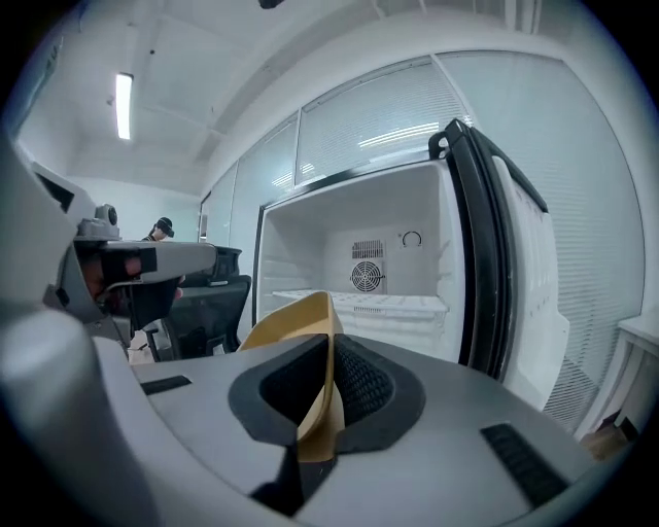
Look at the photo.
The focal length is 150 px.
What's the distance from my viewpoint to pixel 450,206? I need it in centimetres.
Roughly 15.8 centimetres from the viewpoint.
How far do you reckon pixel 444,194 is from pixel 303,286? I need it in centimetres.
It comes to 40.1 centimetres.
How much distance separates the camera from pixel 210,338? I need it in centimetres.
That's 67.0 centimetres.
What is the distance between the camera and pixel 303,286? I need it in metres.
Roughly 0.454 metres from the viewpoint.
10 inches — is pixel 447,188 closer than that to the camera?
Yes
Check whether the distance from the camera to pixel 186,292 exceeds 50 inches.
No
